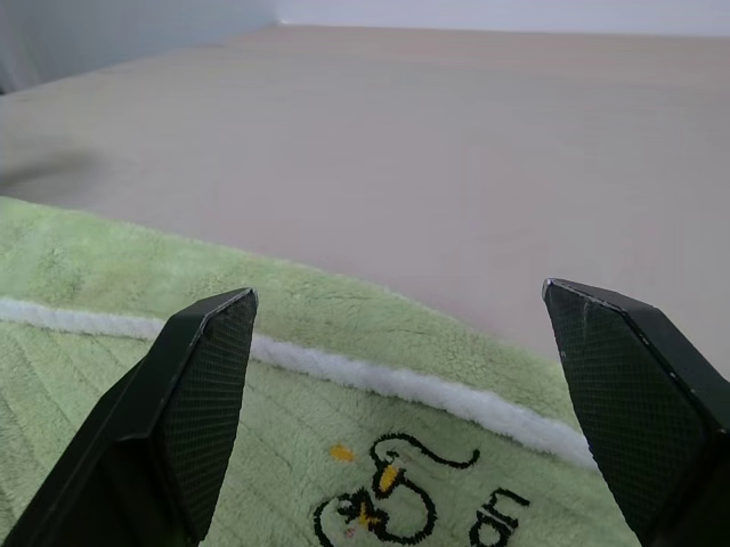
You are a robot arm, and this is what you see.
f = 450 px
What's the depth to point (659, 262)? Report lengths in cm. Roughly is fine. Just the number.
20
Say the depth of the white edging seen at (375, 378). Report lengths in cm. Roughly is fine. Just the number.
16
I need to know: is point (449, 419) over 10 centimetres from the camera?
Yes
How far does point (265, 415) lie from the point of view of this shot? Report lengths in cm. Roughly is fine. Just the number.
16
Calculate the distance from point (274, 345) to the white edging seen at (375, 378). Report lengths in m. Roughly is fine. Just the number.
0.04
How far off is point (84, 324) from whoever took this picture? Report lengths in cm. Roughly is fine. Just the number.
20
